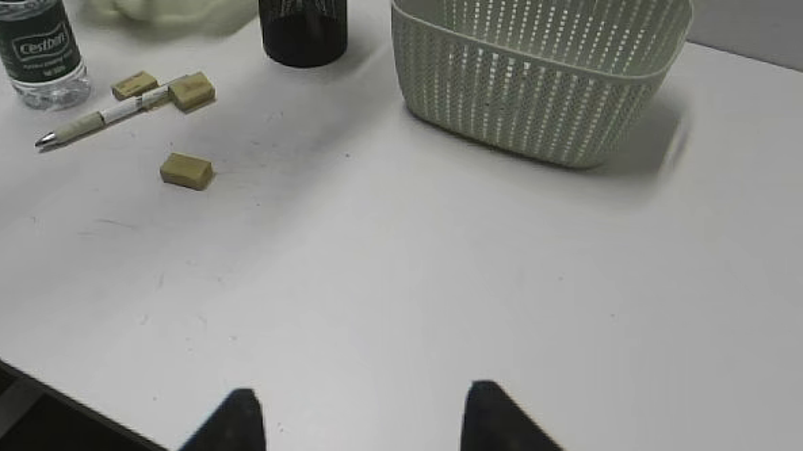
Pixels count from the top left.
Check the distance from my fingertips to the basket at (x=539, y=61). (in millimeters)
388 millimeters
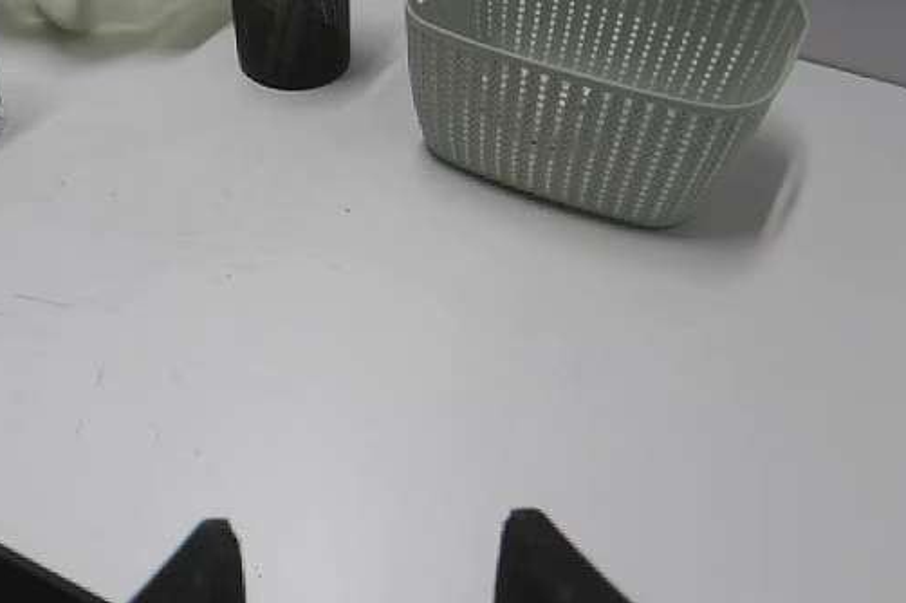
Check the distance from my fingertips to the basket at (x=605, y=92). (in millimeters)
398 millimeters
